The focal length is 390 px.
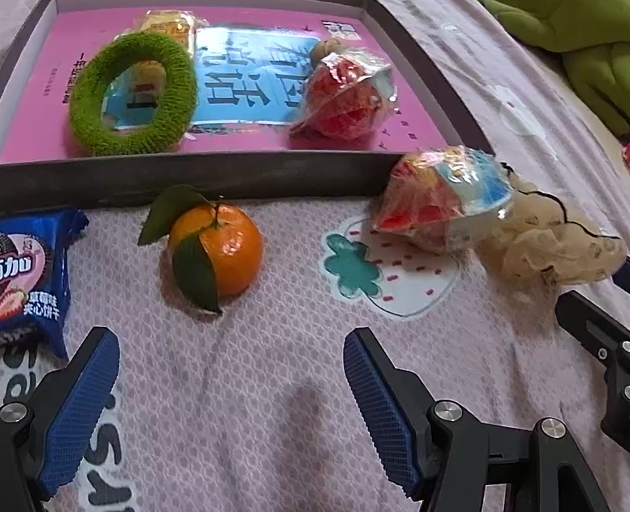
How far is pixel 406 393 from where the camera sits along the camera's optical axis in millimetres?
89

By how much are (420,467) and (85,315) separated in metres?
0.133

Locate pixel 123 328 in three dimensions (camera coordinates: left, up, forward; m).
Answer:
(0.074, -0.030, 0.138)

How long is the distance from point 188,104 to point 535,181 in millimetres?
264

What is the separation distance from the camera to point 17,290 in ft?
0.367

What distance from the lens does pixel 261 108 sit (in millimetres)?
224

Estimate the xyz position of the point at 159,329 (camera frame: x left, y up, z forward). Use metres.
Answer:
(0.060, -0.030, 0.142)

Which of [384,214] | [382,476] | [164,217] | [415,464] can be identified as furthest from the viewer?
[384,214]

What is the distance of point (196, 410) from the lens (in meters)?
0.129

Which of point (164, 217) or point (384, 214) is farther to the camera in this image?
point (384, 214)

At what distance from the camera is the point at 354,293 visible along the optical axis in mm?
171

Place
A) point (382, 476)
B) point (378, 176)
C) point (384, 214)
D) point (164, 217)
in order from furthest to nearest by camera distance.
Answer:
point (378, 176), point (384, 214), point (164, 217), point (382, 476)

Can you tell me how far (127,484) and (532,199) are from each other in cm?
22.8

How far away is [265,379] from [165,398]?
3.8 centimetres

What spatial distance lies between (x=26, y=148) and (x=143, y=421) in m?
0.157

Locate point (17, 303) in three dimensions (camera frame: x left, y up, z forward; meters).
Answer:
(0.105, -0.019, 0.109)

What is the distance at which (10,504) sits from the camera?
0.131ft

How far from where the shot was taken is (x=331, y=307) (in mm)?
164

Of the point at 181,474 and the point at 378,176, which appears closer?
the point at 181,474

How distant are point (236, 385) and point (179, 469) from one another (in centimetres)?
3.9

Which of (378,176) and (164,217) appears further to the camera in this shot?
(378,176)

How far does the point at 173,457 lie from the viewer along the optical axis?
118 mm

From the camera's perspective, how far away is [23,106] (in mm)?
173
